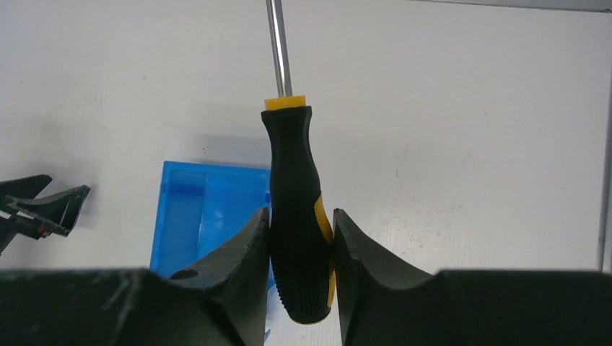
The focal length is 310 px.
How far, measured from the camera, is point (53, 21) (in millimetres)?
584

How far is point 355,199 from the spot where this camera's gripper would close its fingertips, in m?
0.35

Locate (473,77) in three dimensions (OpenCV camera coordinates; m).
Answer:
(0.261, -0.154, 0.484)

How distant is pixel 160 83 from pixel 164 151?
123 millimetres

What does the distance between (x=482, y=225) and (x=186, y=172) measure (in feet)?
1.43

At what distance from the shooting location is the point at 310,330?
47.9 cm

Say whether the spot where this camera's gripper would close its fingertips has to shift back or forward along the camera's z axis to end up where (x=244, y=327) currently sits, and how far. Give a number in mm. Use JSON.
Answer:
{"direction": "back", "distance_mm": 74}

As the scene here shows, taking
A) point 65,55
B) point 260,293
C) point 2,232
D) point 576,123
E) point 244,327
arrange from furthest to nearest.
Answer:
point 65,55 → point 576,123 → point 2,232 → point 260,293 → point 244,327

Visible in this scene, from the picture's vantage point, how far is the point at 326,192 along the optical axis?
1.623ft

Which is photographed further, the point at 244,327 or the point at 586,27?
the point at 586,27

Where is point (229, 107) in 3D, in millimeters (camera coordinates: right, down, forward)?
(-131, -115, 526)

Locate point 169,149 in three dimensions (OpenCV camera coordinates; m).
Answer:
(-0.234, -0.045, 0.533)

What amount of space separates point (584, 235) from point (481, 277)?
568 millimetres

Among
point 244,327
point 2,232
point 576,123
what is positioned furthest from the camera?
point 576,123

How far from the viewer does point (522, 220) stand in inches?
18.00

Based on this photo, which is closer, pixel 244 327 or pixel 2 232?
pixel 244 327

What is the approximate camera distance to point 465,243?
1.522 ft

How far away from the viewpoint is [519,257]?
1.488 ft

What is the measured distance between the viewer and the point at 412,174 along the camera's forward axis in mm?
481

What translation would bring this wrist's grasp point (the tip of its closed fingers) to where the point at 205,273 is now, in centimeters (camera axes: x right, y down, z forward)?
(-2.2, 0.5, -7.7)

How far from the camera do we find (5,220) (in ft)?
1.36

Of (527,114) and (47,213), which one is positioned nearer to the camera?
(47,213)

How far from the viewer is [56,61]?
0.57 metres

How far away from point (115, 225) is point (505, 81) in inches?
26.80

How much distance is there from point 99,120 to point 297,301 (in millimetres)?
582

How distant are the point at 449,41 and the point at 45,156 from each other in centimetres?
72.8

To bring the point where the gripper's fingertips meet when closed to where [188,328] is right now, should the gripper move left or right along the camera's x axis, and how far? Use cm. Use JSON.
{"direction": "left", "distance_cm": 1.7}
